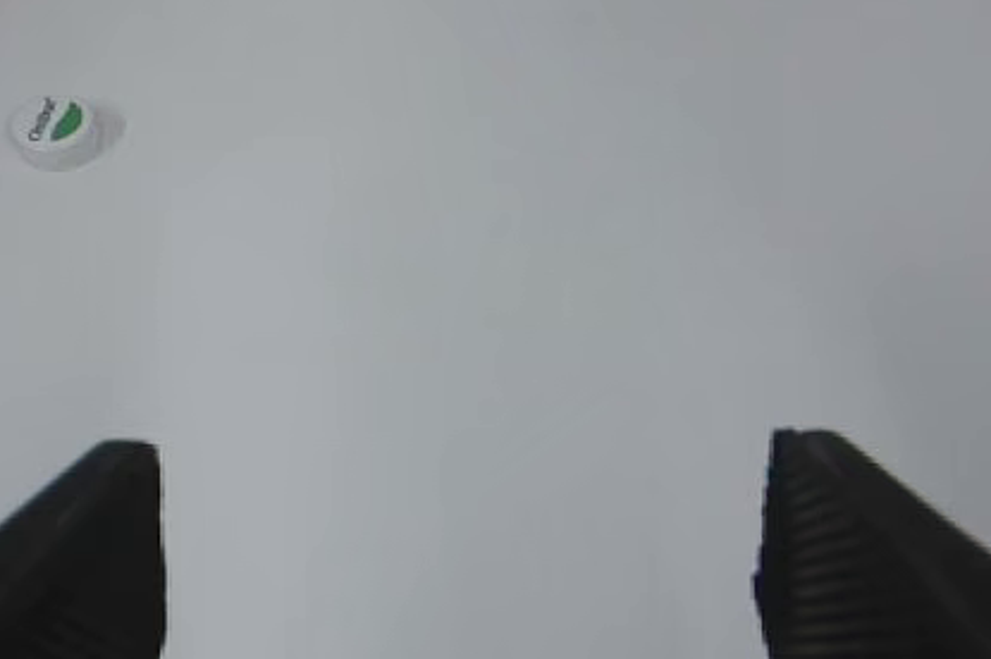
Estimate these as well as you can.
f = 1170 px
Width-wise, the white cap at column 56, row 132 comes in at 3.3 cm.
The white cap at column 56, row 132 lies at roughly 44.2 cm from the camera.
